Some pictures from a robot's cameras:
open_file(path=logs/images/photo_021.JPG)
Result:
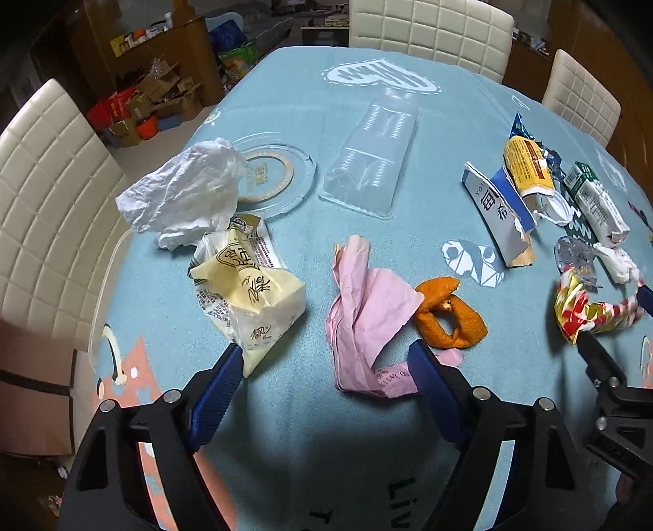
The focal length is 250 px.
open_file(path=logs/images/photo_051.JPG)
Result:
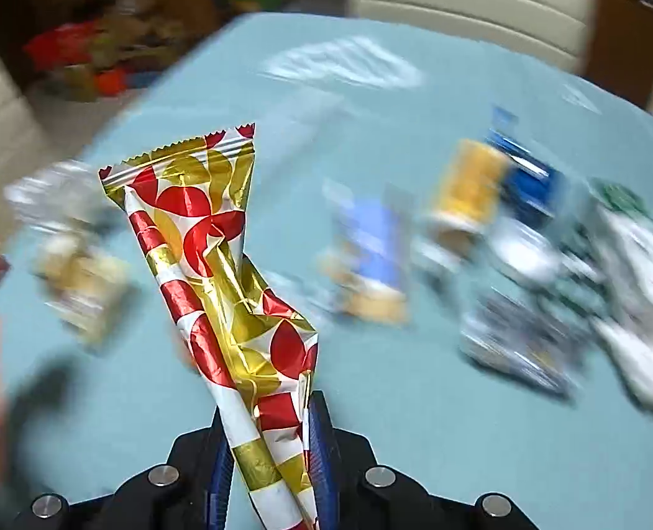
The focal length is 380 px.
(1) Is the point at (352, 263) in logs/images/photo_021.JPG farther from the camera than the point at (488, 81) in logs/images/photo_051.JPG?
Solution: nope
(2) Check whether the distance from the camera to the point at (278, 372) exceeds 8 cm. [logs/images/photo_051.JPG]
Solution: yep
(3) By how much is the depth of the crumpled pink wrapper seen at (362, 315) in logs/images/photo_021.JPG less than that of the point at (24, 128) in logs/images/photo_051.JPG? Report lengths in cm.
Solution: 37.4
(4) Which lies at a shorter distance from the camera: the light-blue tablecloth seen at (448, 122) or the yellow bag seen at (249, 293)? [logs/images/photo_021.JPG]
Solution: yellow bag
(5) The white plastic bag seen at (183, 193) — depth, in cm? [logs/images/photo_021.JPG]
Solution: 11.6
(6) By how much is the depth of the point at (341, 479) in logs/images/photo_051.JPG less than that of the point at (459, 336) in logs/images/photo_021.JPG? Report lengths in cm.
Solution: 4.5
